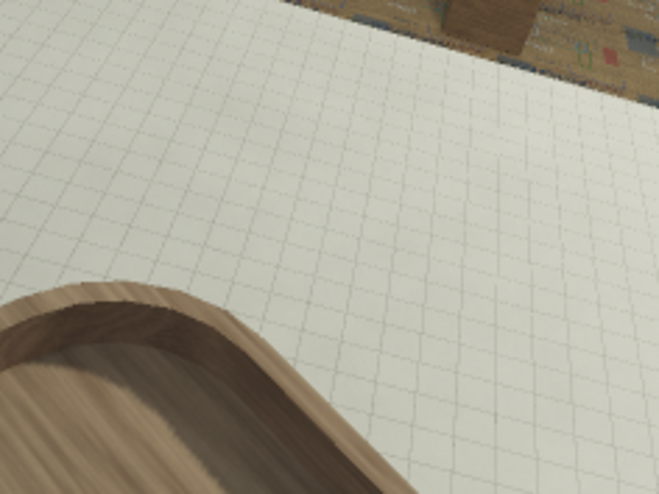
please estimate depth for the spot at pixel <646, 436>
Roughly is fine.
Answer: About 0.26 metres
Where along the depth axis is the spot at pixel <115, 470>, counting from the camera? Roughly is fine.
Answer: About 0.21 metres
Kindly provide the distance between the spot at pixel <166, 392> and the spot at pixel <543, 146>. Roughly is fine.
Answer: About 0.18 metres
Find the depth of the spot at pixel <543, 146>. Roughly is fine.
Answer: About 0.35 metres
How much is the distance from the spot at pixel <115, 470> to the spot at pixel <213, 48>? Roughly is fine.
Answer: About 0.18 metres
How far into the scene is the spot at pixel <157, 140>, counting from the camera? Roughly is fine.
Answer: About 0.30 metres
